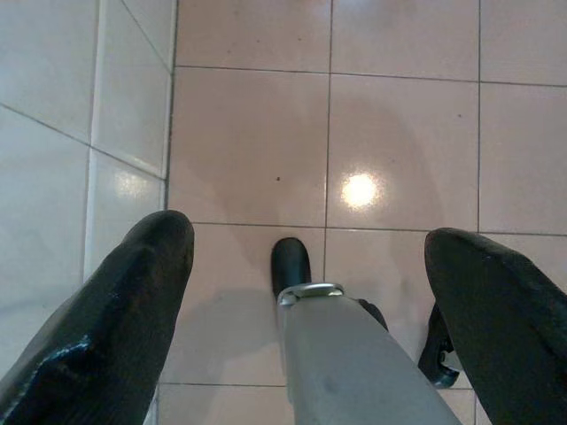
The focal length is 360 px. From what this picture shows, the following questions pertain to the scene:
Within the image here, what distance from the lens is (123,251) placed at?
0.07m

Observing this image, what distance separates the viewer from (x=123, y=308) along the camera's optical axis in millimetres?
64

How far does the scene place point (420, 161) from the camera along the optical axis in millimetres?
662

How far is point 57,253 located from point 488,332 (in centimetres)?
41.0

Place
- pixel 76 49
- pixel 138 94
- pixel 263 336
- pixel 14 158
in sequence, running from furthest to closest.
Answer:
pixel 263 336
pixel 138 94
pixel 76 49
pixel 14 158

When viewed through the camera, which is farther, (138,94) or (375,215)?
(375,215)

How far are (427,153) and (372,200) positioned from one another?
0.14 metres

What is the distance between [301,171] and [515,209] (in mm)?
400

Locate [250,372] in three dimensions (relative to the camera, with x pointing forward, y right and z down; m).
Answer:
(0.650, -0.066, 0.291)

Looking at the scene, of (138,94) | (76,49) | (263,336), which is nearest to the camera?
(76,49)

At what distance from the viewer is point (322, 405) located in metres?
0.16

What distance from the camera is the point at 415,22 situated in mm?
670

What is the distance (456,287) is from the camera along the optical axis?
0.09m

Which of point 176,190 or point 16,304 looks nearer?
point 16,304

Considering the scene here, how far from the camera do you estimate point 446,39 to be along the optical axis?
672 millimetres

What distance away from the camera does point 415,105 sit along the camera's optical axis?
668 mm

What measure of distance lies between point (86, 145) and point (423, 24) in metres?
0.61

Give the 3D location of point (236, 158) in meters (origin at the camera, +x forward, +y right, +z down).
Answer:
(0.653, -0.090, -0.097)

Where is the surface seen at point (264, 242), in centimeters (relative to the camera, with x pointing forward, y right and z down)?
(65.7, -4.1, 5.6)

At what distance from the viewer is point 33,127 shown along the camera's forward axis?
32.7 centimetres

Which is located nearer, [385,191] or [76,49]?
[76,49]

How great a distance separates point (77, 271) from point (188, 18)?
490mm
